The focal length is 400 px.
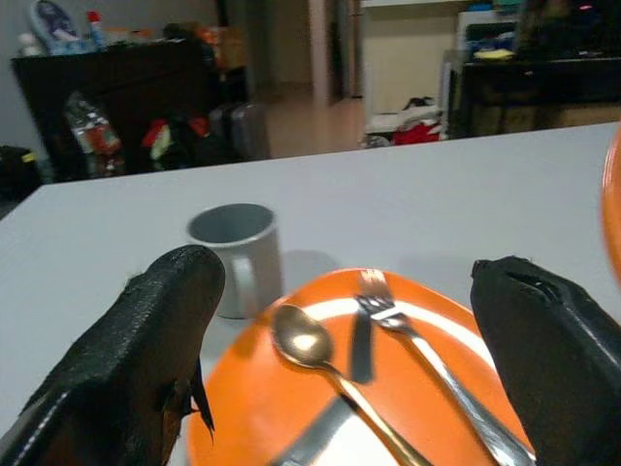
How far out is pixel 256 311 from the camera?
12.43 inches

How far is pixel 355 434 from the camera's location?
23.6 cm

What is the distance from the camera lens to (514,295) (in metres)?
0.08

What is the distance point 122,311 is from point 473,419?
0.23 metres

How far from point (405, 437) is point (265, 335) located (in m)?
0.12

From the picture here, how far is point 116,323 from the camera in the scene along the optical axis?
0.06 meters

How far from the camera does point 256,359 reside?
11.22 inches

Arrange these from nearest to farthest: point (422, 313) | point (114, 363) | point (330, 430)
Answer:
point (114, 363) → point (330, 430) → point (422, 313)

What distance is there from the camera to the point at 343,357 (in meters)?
0.29

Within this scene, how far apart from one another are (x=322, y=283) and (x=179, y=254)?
264 millimetres

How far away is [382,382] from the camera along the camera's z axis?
0.887ft

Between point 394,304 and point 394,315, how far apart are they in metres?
0.01

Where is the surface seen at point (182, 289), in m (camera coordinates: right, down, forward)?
(-0.025, 0.011, 0.077)

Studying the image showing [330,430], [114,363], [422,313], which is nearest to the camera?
[114,363]

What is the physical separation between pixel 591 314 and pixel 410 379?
223mm

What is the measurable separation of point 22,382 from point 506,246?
454 mm

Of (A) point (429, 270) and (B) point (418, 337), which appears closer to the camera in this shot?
(B) point (418, 337)

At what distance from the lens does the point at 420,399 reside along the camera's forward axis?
25.8 centimetres

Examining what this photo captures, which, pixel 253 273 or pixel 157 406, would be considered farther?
pixel 253 273

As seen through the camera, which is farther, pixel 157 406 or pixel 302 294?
pixel 302 294

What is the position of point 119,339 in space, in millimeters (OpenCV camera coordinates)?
(-30, 16, 61)

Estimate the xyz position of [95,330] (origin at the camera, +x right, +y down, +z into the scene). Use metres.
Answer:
(-0.035, 0.016, 0.064)

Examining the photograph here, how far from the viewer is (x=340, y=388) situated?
26.3cm
